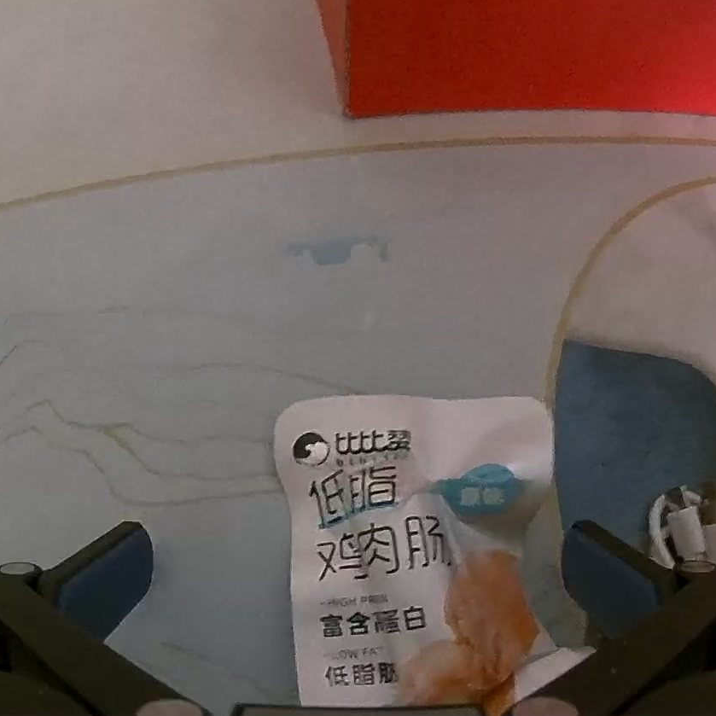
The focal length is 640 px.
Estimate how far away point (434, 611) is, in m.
0.139
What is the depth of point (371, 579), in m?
0.146
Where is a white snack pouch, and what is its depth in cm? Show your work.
Pixel: (408, 541)
Opposite edges: (290, 551), (524, 551)
Apparent size = 524 - 290 = 234 px
Actual size: about 6.0 cm
Depth = focal length * actual size / apparent size = 640 * 6.0 / 234 = 16.4 cm
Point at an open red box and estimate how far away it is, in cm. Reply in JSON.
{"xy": [604, 3], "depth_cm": 17.8}
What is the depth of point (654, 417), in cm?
17.6
